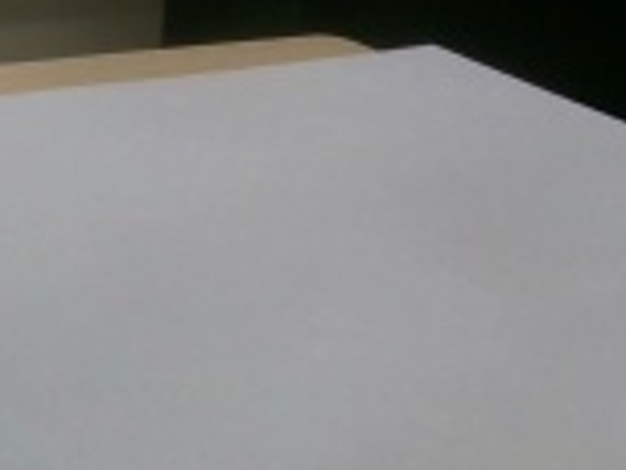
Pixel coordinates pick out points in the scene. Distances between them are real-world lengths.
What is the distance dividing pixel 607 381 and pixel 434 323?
0.062m

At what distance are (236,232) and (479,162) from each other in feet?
0.584

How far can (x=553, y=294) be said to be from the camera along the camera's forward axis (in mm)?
378

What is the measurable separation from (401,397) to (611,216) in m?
0.216

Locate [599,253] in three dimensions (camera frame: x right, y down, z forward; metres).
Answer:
(0.128, 0.009, 0.425)

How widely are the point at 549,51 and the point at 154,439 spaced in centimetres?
92.9

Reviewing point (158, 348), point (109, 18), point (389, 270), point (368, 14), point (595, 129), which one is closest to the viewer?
point (158, 348)

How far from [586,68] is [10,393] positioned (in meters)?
0.915

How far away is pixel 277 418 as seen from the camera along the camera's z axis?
0.270 metres

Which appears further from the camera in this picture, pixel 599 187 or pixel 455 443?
pixel 599 187

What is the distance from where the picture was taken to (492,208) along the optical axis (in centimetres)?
44.6

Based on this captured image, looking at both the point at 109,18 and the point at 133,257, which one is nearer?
the point at 133,257

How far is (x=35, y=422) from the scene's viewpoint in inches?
9.58

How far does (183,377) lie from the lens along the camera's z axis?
0.908 feet

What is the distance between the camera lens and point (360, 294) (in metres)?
0.347

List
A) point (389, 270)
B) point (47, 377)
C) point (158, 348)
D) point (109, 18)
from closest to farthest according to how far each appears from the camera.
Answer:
1. point (47, 377)
2. point (158, 348)
3. point (389, 270)
4. point (109, 18)

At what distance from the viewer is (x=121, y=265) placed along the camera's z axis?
328 mm

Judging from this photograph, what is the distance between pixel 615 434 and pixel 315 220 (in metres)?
0.151

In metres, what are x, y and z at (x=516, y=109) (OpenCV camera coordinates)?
(0.128, -0.080, 0.598)

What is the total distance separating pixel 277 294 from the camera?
33.4 centimetres

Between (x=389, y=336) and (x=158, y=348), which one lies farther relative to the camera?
(x=389, y=336)

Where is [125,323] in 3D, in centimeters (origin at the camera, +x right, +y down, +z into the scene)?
(-6.3, 3.0, 29.5)

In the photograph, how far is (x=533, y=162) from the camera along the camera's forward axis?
51.1cm
